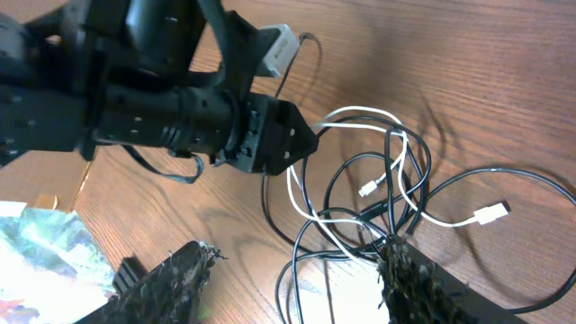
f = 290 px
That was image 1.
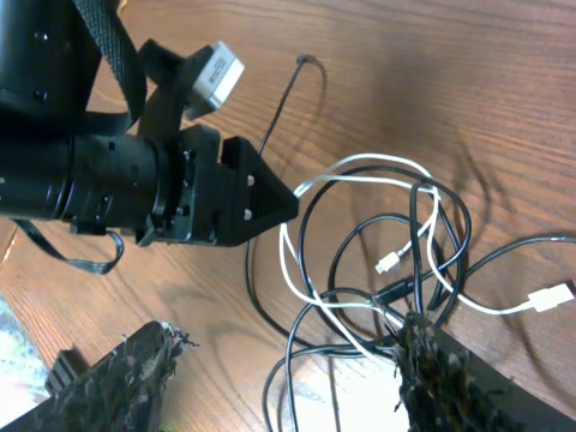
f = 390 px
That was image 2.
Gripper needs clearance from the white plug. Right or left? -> left
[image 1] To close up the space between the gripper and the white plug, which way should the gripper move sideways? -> right
